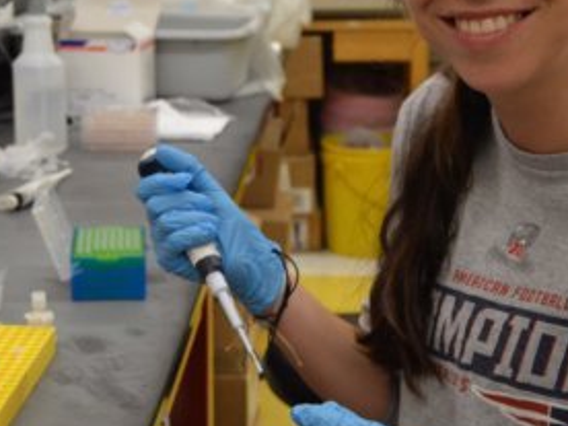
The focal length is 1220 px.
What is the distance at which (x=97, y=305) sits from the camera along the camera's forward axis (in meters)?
1.45

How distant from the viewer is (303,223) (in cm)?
400

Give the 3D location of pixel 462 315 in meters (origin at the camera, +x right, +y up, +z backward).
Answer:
(0.18, -0.10, -1.25)

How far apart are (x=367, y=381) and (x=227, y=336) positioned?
65cm

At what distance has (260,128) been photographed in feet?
7.98

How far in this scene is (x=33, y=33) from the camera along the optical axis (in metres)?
2.22

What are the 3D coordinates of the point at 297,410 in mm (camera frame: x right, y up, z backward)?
(11, -160, -996)

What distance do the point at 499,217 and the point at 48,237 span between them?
0.58 m

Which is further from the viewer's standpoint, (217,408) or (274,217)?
(274,217)

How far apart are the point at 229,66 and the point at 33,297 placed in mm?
1241

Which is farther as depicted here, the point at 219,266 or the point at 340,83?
the point at 340,83

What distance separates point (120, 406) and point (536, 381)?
0.40 m

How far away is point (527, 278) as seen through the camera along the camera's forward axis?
1.19 metres

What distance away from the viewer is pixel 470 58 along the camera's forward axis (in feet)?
3.70

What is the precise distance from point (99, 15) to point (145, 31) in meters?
0.13

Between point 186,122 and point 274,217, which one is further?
point 274,217

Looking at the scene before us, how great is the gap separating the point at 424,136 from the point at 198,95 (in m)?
1.27

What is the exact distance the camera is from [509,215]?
1235 millimetres

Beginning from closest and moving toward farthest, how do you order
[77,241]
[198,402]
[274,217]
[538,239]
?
1. [538,239]
2. [77,241]
3. [198,402]
4. [274,217]

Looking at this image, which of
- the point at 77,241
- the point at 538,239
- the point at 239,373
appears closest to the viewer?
the point at 538,239

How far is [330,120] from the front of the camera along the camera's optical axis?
4.01 meters

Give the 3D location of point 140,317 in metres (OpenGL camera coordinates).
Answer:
(-0.17, -0.12, -1.41)

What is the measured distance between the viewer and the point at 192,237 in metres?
1.25
